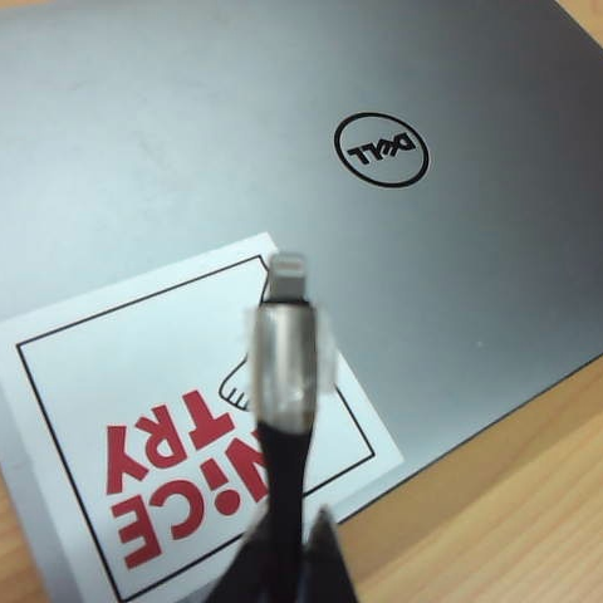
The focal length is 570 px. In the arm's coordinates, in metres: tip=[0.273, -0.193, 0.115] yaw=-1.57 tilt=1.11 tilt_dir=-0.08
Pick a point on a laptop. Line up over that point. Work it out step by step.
Laptop: pixel (495, 207)
Spot straight below the gripper: (292, 531)
Offset right in the picture: about 0.078 m
Offset up in the picture: about 0.143 m
Picture right, in the arm's axes = (cos(yaw), sin(yaw)) = (cos(-1.57), sin(-1.57)) = (0.001, -1.000)
Picture up, in the arm's axes = (-sin(yaw), cos(yaw)) = (1.000, 0.001)
Move = offset right * picture right + offset up * picture up = 0.078 * (0.001, -1.000) + 0.143 * (1.000, 0.001) = (0.143, -0.078) m
Goal = tip + move = (0.273, -0.193) + (0.143, -0.078) = (0.416, -0.271) m
Length of the move = sqrt(0.143^2 + (-0.078)^2) = 0.163 m
Lined up before moving (within 0.02 m)? 0.163 >= 0.02, so no
